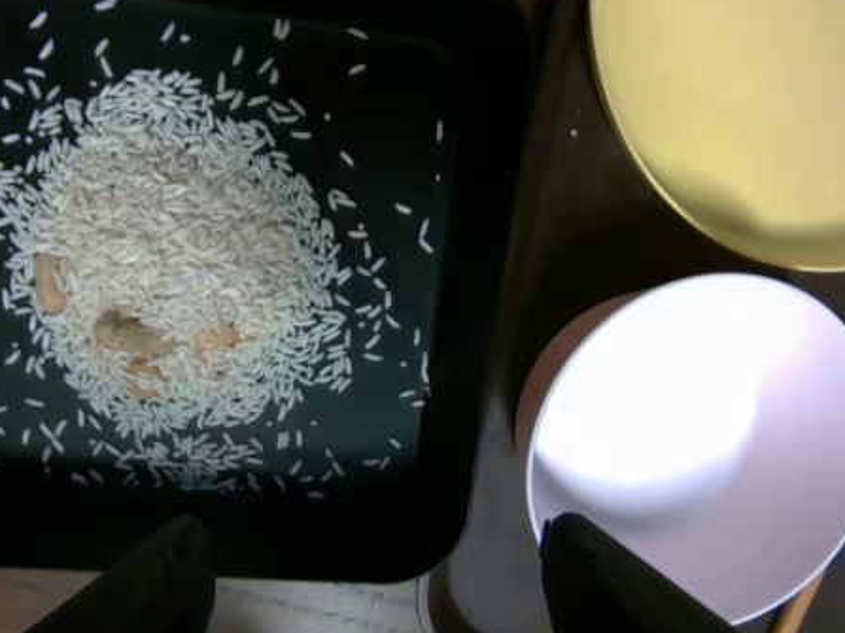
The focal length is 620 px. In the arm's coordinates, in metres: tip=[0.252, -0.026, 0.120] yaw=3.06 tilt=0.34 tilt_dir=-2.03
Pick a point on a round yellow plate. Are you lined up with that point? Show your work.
Round yellow plate: pixel (791, 91)
Going straight down, the gripper lands at: (325, 372)
Gap right in the image ≈ 0.169 m
Gap up in the image ≈ 0.102 m
Image right, in the arm's axes = (cos(yaw), sin(yaw)) = (cos(3.06), sin(3.06)) = (-0.997, 0.082)
Image up, in the arm's axes = (-sin(yaw), cos(yaw)) = (-0.082, -0.997)
Move = gap right × image right + gap up × image up = 0.169 × (-0.997, 0.082) + 0.102 × (-0.082, -0.997) = (-0.177, -0.088) m
New position = tip + move = (0.252, -0.026) + (-0.177, -0.088) = (0.075, -0.114) m
Distance to move = √((-0.177)² + (-0.088)²) = 0.198 m
Lined up (within 0.02 m)? 0.198 ≥ 0.02, so no
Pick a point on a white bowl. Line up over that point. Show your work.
White bowl: pixel (706, 429)
Going straight down, the gripper lands at: (325, 372)
Gap right in the image ≈ 0.148 m
Gap up in the image ≈ -0.025 m
Image right, in the arm's axes = (cos(yaw), sin(yaw)) = (cos(3.06), sin(3.06)) = (-0.997, 0.082)
Image up, in the arm's axes = (-sin(yaw), cos(yaw)) = (-0.082, -0.997)
Move = gap right × image right + gap up × image up = 0.148 × (-0.997, 0.082) + (-0.025) × (-0.082, -0.997) = (-0.146, 0.037) m
New position = tip + move = (0.252, -0.026) + (-0.146, 0.037) = (0.106, 0.011) m
Distance to move = √((-0.146)² + 0.037²) = 0.151 m
Already lined up (within 0.02 m)? 0.151 ≥ 0.02, so no
